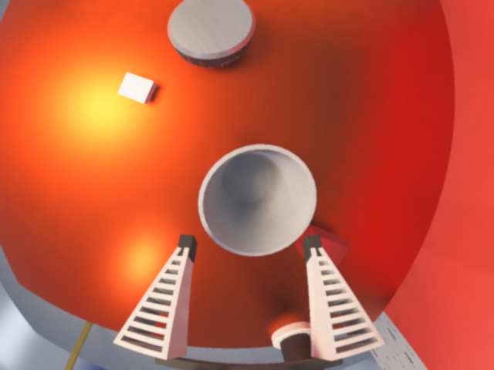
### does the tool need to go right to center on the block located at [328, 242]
yes

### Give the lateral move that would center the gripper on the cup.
0.9 centimetres to the right

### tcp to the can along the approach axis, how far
13.5 centimetres

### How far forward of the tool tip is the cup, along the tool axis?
8.3 centimetres

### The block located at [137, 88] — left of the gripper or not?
yes

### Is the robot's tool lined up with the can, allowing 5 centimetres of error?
no

